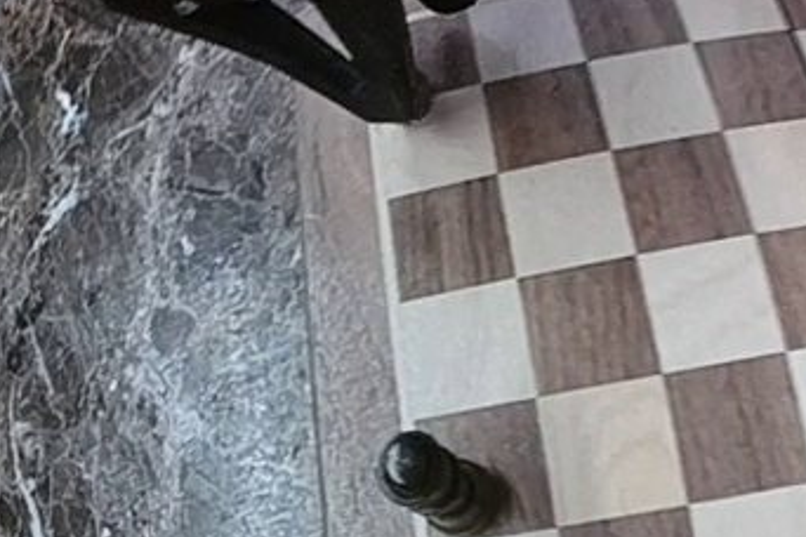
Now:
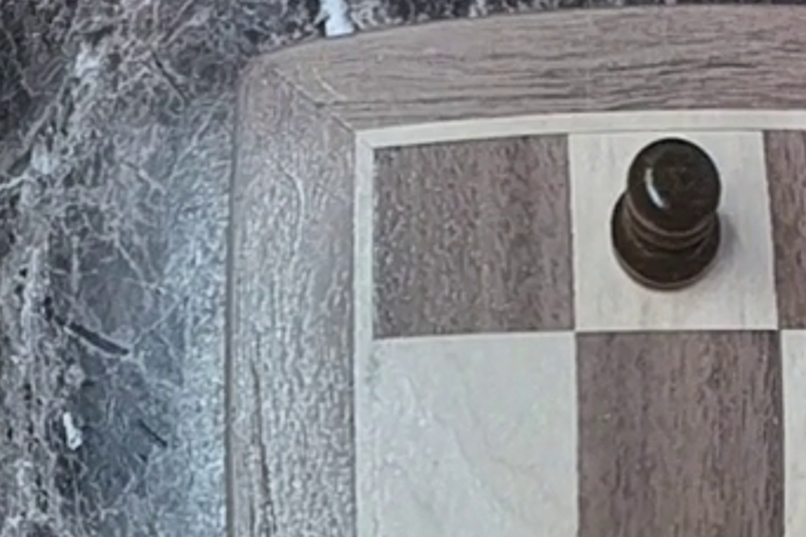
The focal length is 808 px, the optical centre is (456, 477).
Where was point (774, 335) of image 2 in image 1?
[584, 65]
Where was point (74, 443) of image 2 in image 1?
[188, 252]
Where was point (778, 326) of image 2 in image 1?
[586, 61]
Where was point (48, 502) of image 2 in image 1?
[169, 292]
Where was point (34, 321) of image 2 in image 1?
[159, 193]
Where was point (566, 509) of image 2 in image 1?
[489, 159]
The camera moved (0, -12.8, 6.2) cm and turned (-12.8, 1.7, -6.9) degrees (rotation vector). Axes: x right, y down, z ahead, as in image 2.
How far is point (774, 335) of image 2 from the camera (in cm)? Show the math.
Same point in image 1: (584, 65)
Lens distortion: too large to triangulate
Estimated depth ≈ 10.8 cm
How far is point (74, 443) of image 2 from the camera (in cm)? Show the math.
Same point in image 1: (188, 252)
Lens distortion: too large to triangulate
Estimated depth ≈ 15.7 cm
